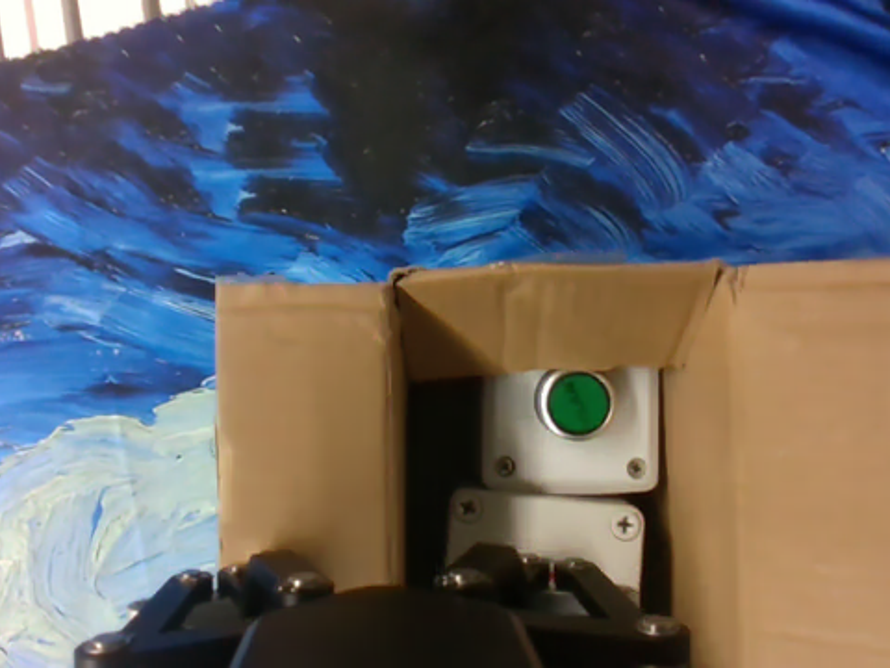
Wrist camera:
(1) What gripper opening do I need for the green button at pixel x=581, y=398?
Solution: 2.5 cm
